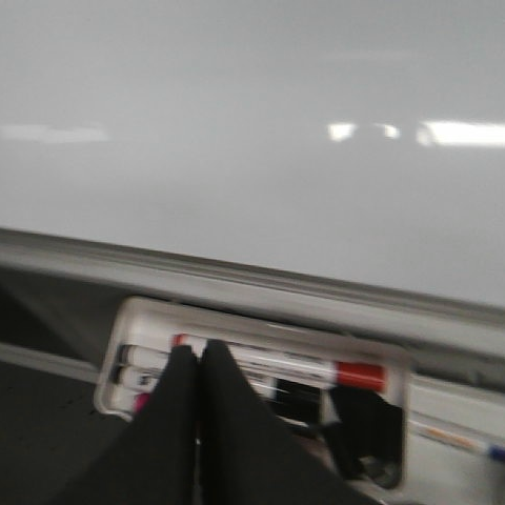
Question: Check the distance from my fingertips to the ledge at x=178, y=275. Use mm. Roughly is fine. Answer in JSON.
Answer: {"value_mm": 104}

Question: Is the gripper currently to the right of the marker tray at x=126, y=338, so that it must move left? Answer in JSON.
Answer: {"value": true}

Question: How far is the marker tray at x=126, y=338 from me, looking through this camera in mm? Roughly is fine. Answer in JSON.
Answer: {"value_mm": 372}

